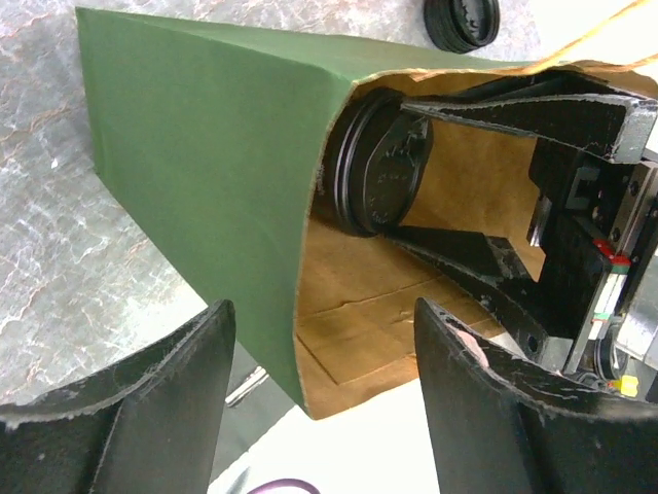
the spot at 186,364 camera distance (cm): 9.5
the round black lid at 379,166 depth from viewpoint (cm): 24.7
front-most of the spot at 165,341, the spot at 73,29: spot at 165,341
